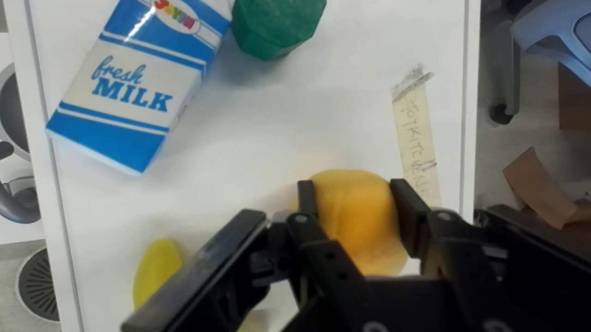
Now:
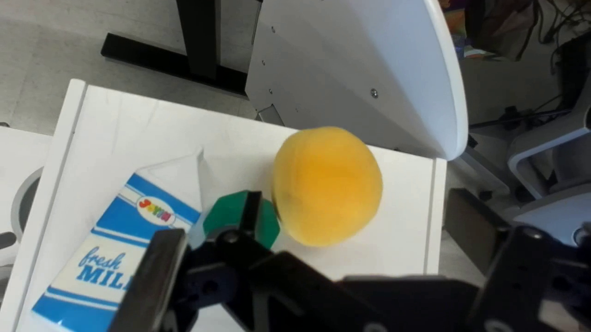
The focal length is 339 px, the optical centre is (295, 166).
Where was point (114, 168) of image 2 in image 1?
out of view
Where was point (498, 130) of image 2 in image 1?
out of view
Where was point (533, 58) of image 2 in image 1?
out of view
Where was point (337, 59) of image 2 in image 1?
out of view
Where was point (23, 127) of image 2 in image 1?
out of view
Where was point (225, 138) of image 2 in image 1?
out of view
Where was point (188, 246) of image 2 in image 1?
on the gripper
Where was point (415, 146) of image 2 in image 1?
out of view
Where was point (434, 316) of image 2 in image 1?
on the gripper
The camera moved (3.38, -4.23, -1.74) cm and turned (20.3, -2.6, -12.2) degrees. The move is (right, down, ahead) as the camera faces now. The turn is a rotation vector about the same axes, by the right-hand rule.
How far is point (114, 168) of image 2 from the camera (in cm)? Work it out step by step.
Match in image 1: out of view, so can't triangulate
Depth by eye: about 20.9 cm
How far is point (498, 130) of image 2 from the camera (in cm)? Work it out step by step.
Match in image 1: out of view, so can't triangulate
Depth by eye: about 136.4 cm
